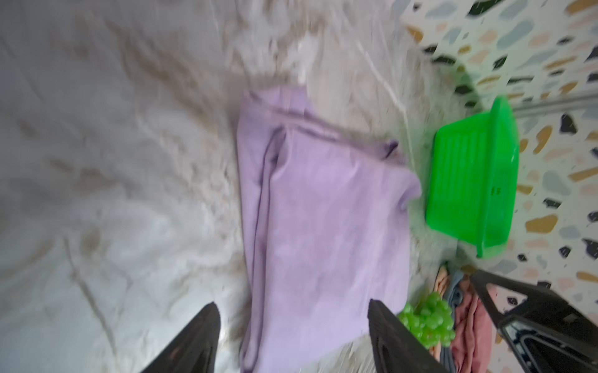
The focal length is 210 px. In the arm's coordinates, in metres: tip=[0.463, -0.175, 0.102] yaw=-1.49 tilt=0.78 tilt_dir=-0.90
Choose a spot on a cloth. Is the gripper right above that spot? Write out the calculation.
Cloth: pixel (327, 189)
Spot straight below the gripper: (218, 259)
Gap right in the image ~ 0.088 m
Gap up in the image ~ 0.049 m
Image right, in the arm's axes = (cos(yaw), sin(yaw)) = (cos(-1.49), sin(-1.49)) = (0.081, -0.997)
Image up, in the arm's axes = (-sin(yaw), cos(yaw)) = (0.997, 0.081)
Move = gap right * image right + gap up * image up = 0.088 * (0.081, -0.997) + 0.049 * (0.997, 0.081) = (0.056, -0.084) m
New position = tip + move = (0.463, -0.175) + (0.056, -0.084) = (0.519, -0.259) m
Distance to move = sqrt(0.056**2 + (-0.084)**2) = 0.101 m
Lined up (within 0.02 m)? 0.101 >= 0.02, so no
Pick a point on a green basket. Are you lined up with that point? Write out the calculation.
Green basket: pixel (476, 144)
Spot straight below the gripper: (218, 259)
Gap right in the image ~ 0.403 m
Gap up in the image ~ 0.114 m
Image right, in the arm's axes = (cos(yaw), sin(yaw)) = (cos(-1.49), sin(-1.49)) = (0.081, -0.997)
Image up, in the arm's axes = (-sin(yaw), cos(yaw)) = (0.997, 0.081)
Move = gap right * image right + gap up * image up = 0.403 * (0.081, -0.997) + 0.114 * (0.997, 0.081) = (0.146, -0.393) m
New position = tip + move = (0.463, -0.175) + (0.146, -0.393) = (0.609, -0.568) m
Distance to move = sqrt(0.146**2 + (-0.393)**2) = 0.419 m
Lined up (within 0.02 m)? 0.419 >= 0.02, so no
